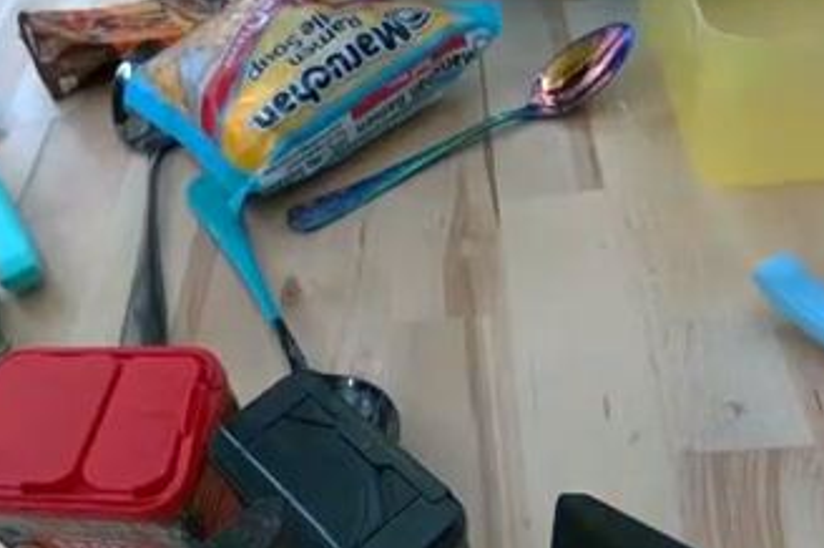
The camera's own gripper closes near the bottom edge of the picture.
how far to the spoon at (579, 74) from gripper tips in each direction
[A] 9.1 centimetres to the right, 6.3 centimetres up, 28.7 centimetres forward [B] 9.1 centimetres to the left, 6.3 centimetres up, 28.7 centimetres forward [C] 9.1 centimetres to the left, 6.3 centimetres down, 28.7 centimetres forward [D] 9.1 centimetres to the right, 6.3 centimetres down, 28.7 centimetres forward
A
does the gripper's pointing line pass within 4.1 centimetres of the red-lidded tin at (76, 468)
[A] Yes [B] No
B
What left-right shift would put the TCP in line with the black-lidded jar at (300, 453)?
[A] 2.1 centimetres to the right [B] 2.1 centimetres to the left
B
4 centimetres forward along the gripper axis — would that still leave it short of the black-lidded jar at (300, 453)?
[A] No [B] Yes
B
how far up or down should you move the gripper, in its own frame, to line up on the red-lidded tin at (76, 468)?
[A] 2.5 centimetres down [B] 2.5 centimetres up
A
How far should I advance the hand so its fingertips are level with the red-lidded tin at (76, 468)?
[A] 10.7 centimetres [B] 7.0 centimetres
B
